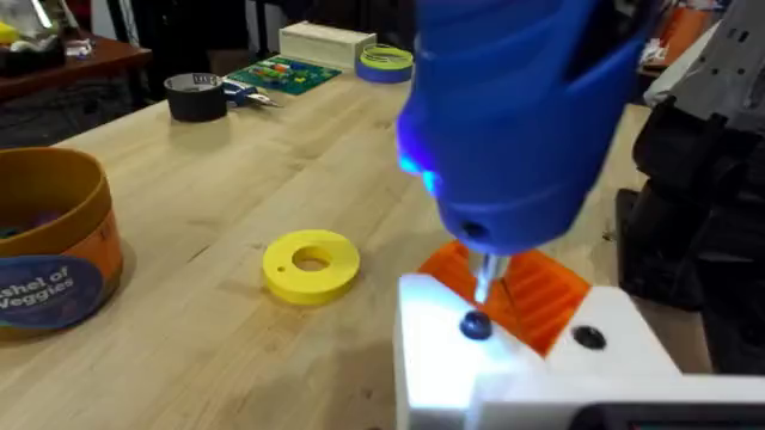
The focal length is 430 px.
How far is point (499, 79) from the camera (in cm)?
8.2
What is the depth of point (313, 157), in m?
0.60
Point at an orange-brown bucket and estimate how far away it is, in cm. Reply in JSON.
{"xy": [49, 244], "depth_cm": 29.3}
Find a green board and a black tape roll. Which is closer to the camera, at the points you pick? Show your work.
Green board: pixel (285, 75), depth ≈ 85.1 cm
Black tape roll: pixel (196, 97), depth ≈ 64.7 cm
Comparison: 64.7 < 85.1
Closer to the camera: black tape roll
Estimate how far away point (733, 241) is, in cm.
37.7
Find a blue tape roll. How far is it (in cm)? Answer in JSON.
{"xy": [384, 74], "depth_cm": 85.7}
